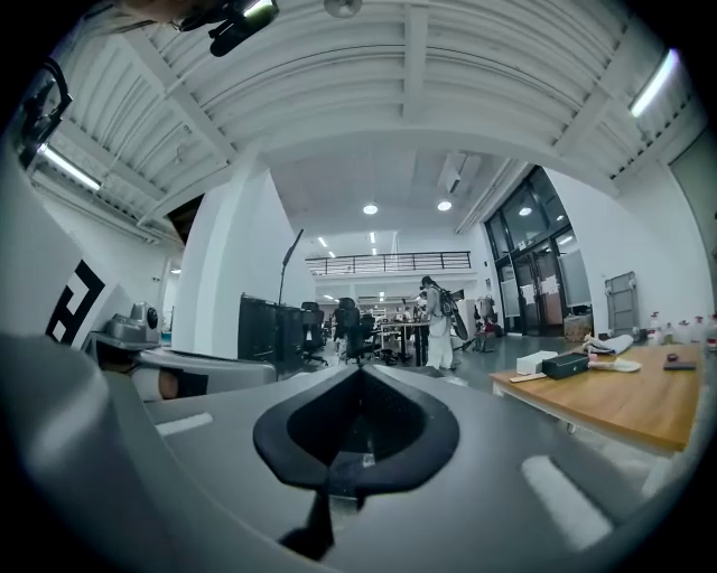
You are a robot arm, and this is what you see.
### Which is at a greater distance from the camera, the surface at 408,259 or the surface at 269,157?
the surface at 408,259

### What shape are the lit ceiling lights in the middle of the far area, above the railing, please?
Round.

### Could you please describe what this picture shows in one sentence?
This is a fisheye view from a robot or gripper camera of a bright, white-walled workshop or office, with a table of items on the right, office chairs and a person standing in the background.

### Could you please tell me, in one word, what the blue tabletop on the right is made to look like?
Wood (the tabletop is brown, not blue).

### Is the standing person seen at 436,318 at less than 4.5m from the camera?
yep

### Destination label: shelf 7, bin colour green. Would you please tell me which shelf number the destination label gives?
Shelf 7.

